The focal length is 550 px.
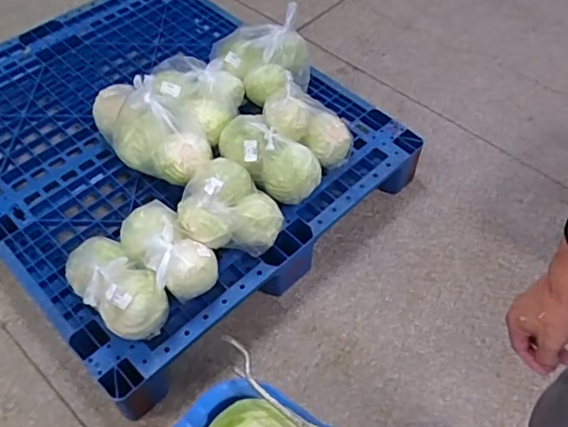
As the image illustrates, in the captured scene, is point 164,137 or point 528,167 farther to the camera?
point 528,167

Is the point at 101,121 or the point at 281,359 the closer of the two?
the point at 281,359

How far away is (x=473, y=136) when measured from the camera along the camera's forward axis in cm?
161.8

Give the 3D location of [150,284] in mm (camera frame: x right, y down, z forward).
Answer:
(-263, 140, 1084)

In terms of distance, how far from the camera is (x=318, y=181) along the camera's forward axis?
129.0cm

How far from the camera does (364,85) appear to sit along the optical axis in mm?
1786

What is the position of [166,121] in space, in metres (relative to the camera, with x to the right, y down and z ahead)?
(-0.274, -0.214, 1.279)

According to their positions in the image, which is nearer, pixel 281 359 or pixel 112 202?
pixel 281 359

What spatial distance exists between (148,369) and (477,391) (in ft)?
2.312

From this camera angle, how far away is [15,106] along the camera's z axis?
1600 millimetres

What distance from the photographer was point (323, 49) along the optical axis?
189.5 cm

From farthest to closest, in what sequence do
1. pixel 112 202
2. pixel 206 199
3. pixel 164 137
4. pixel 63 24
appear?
pixel 63 24
pixel 112 202
pixel 164 137
pixel 206 199

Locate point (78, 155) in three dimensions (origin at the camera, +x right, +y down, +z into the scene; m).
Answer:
(-0.555, -0.157, 1.481)

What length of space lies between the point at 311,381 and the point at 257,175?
18.91 inches

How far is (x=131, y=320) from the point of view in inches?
41.75

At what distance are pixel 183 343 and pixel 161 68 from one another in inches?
28.20

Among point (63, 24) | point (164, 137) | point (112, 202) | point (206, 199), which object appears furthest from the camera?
point (63, 24)

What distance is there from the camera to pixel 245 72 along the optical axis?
1.483 m

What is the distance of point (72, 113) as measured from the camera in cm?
159.5

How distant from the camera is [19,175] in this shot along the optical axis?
4.644 ft

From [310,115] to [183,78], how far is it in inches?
13.97

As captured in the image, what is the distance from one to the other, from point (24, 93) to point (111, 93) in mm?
414

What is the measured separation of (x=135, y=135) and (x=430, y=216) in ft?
2.599
